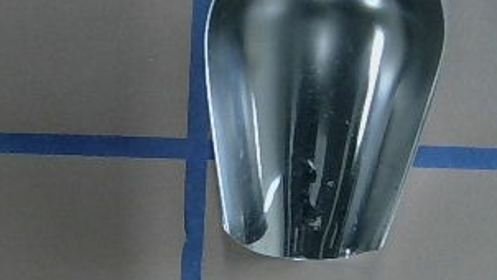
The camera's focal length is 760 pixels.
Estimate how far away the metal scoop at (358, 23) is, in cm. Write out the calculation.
Real size ~ 9.5 cm
Opposite edges: (208, 23), (445, 23)
Size in the image = 445 - 208 = 237 px
Distance = focal length * real size / size in the image = 760 * 9.5 / 237 = 30.5 cm
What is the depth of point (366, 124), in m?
0.319
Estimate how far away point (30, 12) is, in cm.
36.5
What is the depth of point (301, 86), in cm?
32.0
